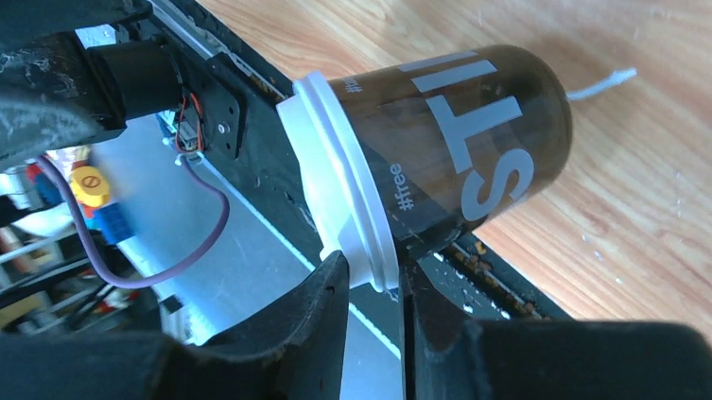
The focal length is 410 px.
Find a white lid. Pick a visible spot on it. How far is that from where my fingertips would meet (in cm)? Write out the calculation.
Where the fingertips would meet: pixel (373, 260), depth: about 14.9 cm
White lid: pixel (342, 199), depth: about 12.6 cm
Ahead = object depth - fingertip depth = 12.6 - 14.9 = -2.3 cm
Right of the fingertips: about -0.9 cm
Down from the fingertips: about -2.2 cm
Total distance = sqrt(ahead^2 + right^2 + down^2) = sqrt((-2.3)^2 + (-0.9)^2 + (-2.2)^2) = 3.3 cm
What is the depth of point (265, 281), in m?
0.461
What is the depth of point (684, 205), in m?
0.177
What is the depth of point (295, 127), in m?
0.128
